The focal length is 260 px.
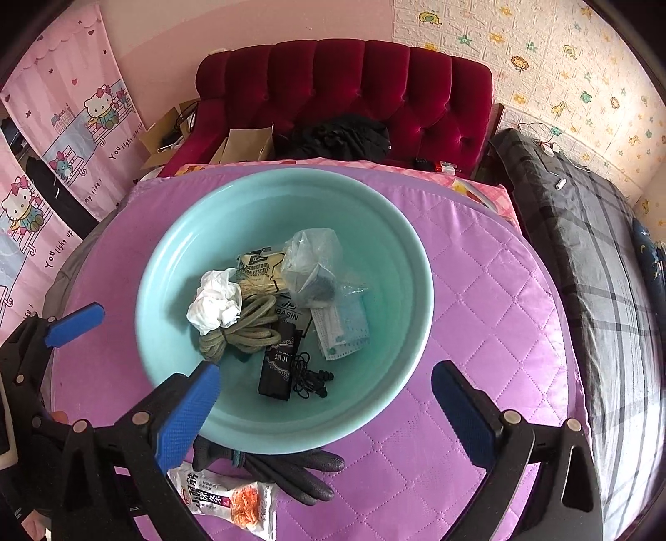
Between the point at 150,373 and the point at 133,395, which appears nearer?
the point at 150,373

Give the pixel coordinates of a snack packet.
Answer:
(227, 500)

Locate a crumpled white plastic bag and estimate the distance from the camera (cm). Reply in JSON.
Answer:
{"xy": [217, 302], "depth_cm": 21.9}

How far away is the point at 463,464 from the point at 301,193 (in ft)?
1.133

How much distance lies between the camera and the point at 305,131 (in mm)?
794

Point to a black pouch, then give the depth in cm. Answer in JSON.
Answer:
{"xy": [277, 368], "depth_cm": 23.7}

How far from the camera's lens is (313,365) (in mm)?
260

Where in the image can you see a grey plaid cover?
(591,233)

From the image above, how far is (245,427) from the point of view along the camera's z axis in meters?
0.163

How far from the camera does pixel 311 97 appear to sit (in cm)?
79.7

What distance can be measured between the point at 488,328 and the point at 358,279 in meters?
0.167

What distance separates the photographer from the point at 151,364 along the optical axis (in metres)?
0.173

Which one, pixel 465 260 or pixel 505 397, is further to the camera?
pixel 465 260

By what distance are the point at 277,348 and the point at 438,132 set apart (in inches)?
40.60

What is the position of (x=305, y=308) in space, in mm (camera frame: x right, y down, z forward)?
(-26, 23, 287)

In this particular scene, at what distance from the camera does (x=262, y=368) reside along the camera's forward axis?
0.791 ft

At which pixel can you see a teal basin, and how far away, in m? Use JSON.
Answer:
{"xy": [396, 250], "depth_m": 0.226}

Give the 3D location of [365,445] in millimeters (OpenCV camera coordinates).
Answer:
(37, 157, 221)

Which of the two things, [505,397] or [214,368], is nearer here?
[214,368]

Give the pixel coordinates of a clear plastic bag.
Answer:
(310, 262)

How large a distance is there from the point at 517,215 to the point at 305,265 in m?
1.012

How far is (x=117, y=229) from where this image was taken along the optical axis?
14.04 inches

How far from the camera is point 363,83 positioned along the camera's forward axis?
2.434 ft
